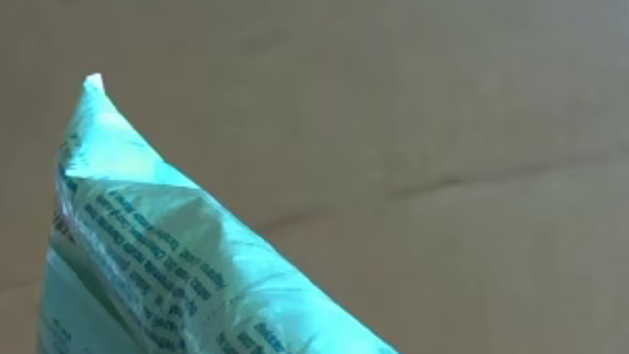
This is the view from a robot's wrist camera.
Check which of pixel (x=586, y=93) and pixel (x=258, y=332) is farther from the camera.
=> pixel (x=586, y=93)
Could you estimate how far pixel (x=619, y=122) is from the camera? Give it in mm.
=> 260
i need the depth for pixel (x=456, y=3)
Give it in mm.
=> 249
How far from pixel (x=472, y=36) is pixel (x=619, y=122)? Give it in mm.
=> 65
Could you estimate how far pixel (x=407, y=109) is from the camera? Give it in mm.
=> 262
